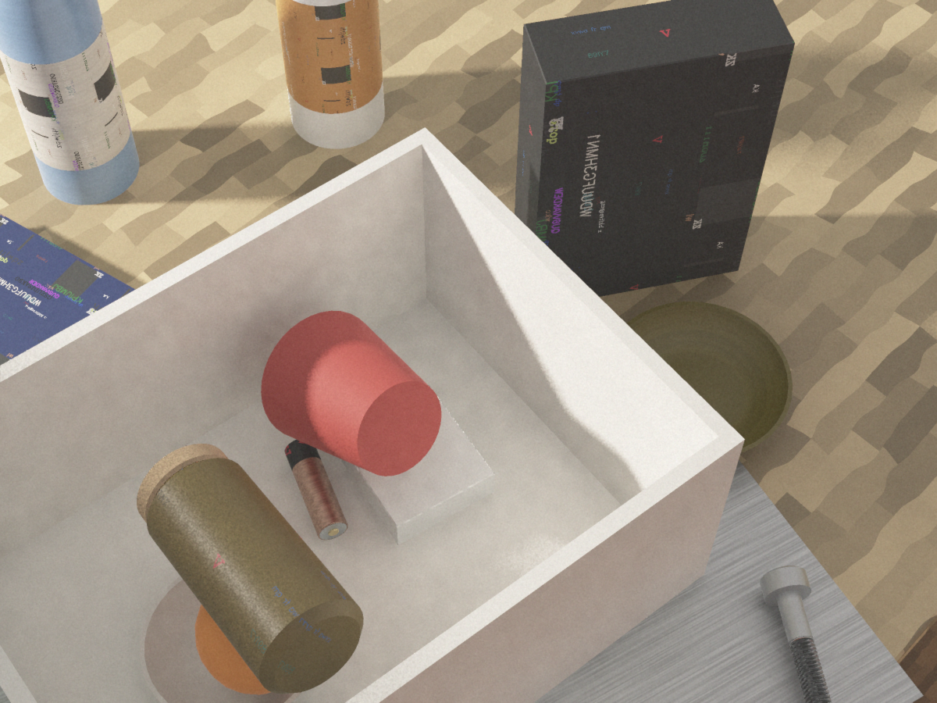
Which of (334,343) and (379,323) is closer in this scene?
(334,343)

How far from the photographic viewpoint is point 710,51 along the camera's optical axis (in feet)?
3.046

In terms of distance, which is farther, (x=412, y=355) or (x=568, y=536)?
(x=412, y=355)

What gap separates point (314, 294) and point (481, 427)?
149 millimetres

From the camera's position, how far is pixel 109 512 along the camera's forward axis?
3.287ft

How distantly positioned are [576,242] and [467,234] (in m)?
0.101

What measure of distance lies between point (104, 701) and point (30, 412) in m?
0.186

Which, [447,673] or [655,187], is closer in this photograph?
[447,673]

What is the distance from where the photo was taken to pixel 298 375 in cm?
93.8

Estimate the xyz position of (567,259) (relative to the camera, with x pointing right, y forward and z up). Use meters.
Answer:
(0.070, 1.063, 0.065)

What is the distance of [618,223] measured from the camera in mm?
1043

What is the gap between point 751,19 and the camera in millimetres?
945

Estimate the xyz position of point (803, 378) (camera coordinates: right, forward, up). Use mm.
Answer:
(240, 1071, -19)

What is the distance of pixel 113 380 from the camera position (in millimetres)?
929

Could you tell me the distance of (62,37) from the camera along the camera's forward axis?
1.022 metres

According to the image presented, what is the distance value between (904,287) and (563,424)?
29.7cm

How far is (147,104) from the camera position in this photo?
1.220m
